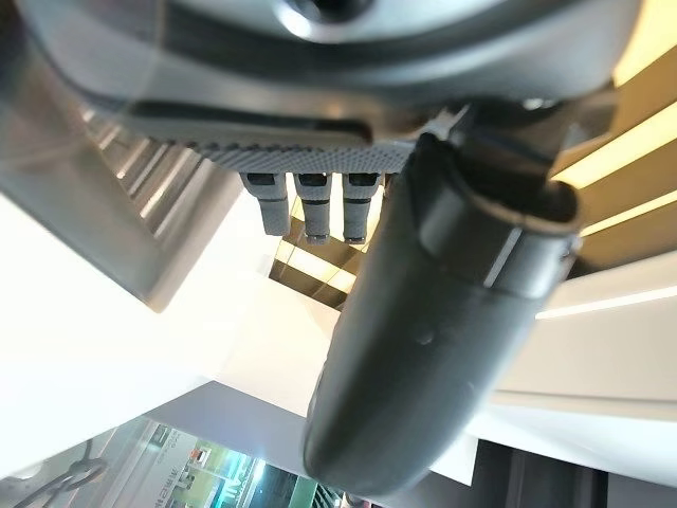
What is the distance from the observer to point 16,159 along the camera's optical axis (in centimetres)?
9.1

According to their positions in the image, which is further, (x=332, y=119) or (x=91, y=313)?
(x=91, y=313)

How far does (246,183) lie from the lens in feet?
0.387

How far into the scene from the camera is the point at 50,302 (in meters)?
0.126

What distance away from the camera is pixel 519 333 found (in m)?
0.061

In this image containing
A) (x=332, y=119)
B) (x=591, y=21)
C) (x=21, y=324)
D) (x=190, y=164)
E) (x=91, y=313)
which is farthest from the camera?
(x=190, y=164)

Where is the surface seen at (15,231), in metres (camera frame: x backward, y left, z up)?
(-0.099, 0.106, 0.012)

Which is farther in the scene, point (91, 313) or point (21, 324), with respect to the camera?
point (91, 313)

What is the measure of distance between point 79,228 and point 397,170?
0.130 metres

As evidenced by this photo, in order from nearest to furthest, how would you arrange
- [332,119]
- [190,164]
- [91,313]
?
[332,119] < [91,313] < [190,164]

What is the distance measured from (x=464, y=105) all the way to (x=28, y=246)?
0.457ft

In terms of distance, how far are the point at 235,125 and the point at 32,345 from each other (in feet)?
0.424

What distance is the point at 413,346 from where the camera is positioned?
6.3 cm

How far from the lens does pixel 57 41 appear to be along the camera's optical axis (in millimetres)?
46

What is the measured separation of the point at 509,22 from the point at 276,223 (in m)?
0.122

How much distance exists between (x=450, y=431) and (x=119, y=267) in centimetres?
18.6

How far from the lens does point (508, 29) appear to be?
0.042m

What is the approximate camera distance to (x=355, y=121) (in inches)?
2.47

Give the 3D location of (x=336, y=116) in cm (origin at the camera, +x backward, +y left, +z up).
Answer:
(-6.2, 0.3, 2.9)

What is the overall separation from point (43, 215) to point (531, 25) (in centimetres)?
14.6

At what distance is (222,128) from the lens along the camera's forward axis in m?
0.063

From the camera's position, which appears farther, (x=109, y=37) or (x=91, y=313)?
(x=91, y=313)

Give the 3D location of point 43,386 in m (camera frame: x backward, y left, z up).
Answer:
(-0.137, 0.133, -0.050)
